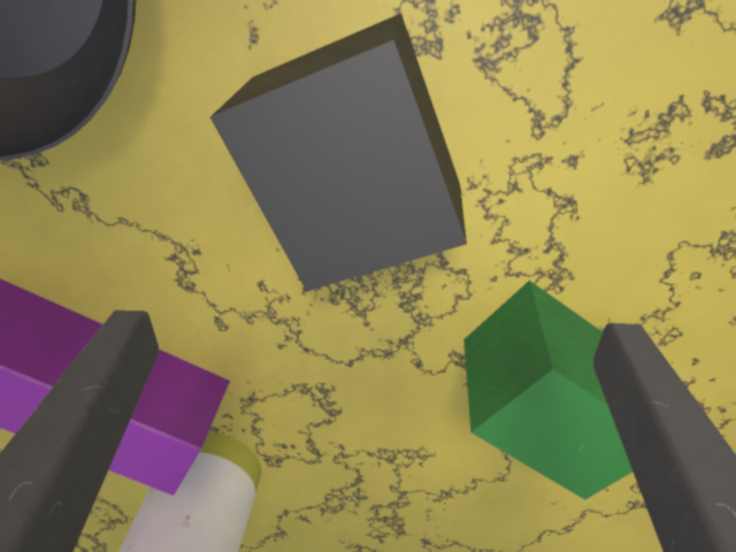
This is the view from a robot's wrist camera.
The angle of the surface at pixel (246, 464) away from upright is 0 deg.
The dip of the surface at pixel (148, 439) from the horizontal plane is 0 deg.
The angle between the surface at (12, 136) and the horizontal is 59 deg.
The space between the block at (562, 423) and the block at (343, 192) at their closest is 0.06 m.
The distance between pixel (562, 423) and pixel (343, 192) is 0.12 m.
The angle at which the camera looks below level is 56 deg.
